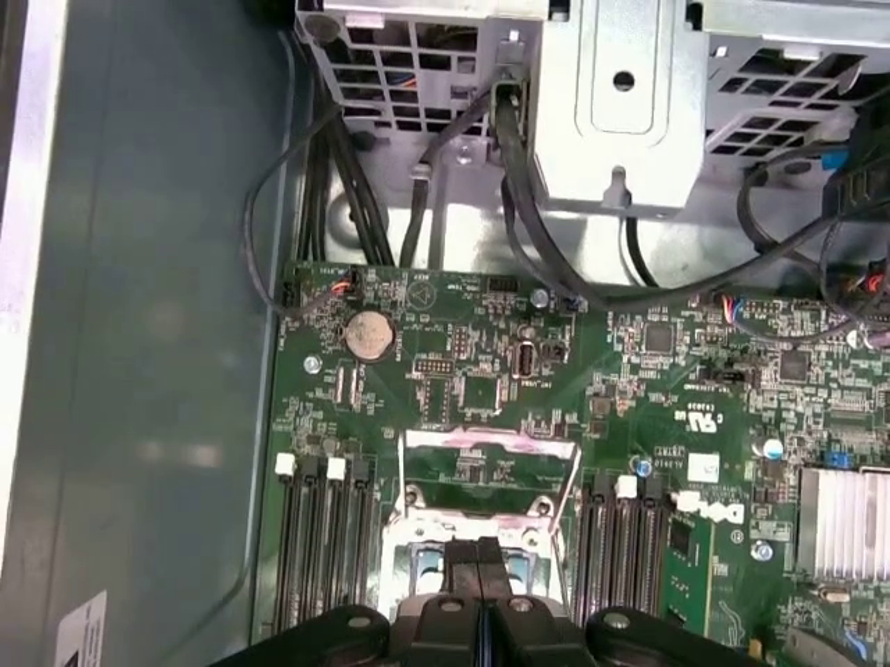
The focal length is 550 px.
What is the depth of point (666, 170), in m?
0.155
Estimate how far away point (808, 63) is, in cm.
17.0
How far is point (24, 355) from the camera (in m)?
0.089
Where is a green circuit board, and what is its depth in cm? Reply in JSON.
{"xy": [474, 396], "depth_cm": 23.4}
